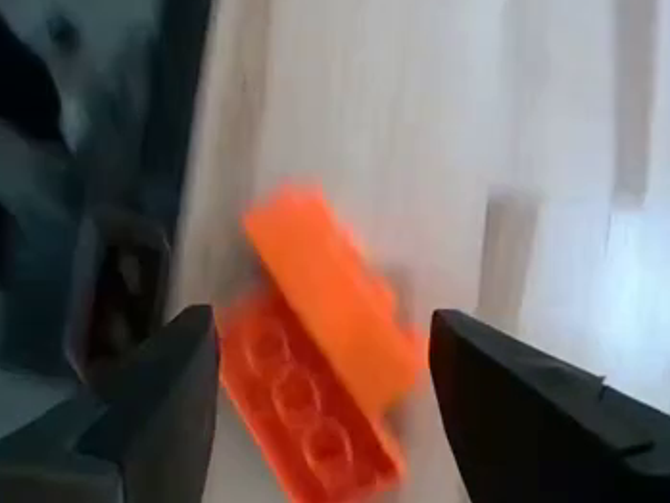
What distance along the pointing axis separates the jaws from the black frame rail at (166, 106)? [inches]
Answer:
About 5.6 in along the axis.
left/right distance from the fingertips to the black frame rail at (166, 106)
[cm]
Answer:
5.0 cm left to line up with the black frame rail at (166, 106).
